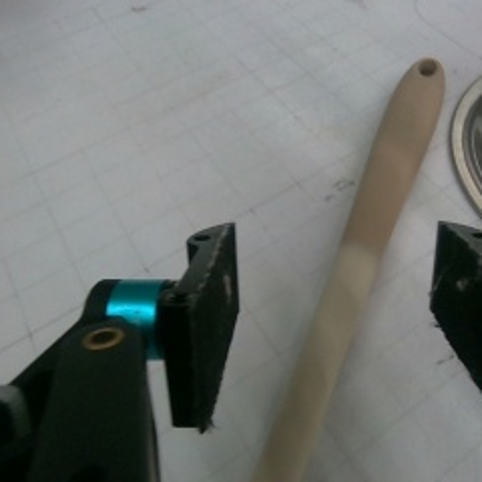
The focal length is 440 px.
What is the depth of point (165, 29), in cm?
26.0
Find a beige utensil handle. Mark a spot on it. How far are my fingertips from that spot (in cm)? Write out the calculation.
Where the fingertips would meet: at (326, 265), depth: about 11.2 cm
Beige utensil handle: at (408, 125), depth: about 18.3 cm
Ahead = object depth - fingertip depth = 18.3 - 11.2 = 7.1 cm
Right of the fingertips: about 4.0 cm
Down from the fingertips: about -5.4 cm
Total distance = sqrt(ahead^2 + right^2 + down^2) = sqrt(7.1^2 + 4.0^2 + (-5.4)^2) = 9.8 cm
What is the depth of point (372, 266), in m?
0.150
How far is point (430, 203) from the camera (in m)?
0.182
